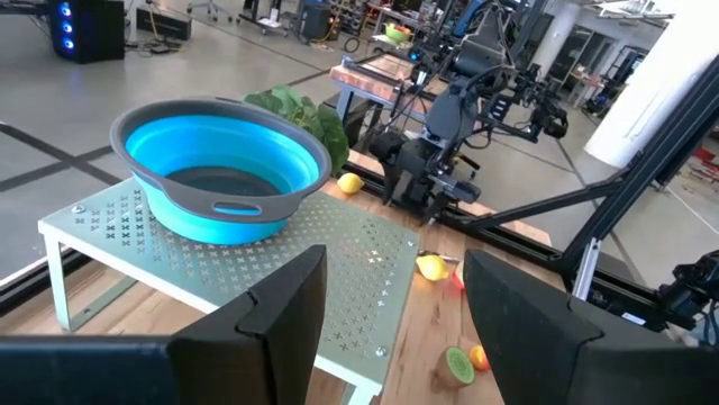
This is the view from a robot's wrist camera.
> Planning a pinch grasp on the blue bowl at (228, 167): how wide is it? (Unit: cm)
16.8 centimetres
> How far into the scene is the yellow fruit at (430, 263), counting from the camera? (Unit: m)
0.631 metres
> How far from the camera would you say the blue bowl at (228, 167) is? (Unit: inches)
17.0 inches
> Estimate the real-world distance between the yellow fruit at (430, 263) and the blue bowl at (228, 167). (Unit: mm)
371 millimetres
